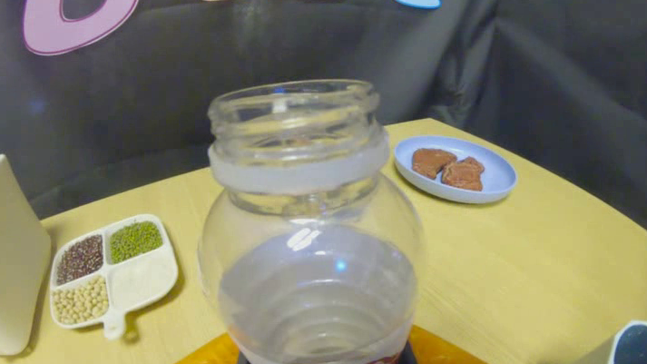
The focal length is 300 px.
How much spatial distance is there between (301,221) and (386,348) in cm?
5.2

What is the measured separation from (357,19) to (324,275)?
2.240ft

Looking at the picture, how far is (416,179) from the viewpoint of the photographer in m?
0.373

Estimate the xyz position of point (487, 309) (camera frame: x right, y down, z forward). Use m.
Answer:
(0.141, 0.122, 0.204)

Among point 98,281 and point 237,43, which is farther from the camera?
point 237,43

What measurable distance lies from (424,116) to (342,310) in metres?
0.842

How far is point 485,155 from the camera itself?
45.1 centimetres

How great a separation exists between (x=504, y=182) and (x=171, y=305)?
452 mm

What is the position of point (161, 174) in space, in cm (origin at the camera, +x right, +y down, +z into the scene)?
(-31.7, -2.4, 52.5)

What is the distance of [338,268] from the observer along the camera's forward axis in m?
0.069

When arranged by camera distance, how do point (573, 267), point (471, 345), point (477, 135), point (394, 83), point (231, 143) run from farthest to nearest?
point (477, 135), point (394, 83), point (573, 267), point (471, 345), point (231, 143)

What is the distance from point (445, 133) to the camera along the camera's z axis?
1.958 feet

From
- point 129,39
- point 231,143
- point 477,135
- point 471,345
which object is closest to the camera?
point 231,143

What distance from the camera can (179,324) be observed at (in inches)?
7.69

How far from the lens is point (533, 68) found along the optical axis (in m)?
0.711

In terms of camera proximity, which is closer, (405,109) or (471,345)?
(471,345)

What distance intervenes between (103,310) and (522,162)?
2.105 feet

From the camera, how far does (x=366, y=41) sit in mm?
617

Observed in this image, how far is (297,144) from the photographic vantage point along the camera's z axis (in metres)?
0.065

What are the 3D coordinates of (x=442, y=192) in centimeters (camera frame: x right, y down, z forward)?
(14.7, 1.3, 34.7)

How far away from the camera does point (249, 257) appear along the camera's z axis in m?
0.070

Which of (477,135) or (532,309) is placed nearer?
(532,309)

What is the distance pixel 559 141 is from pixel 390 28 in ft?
2.110
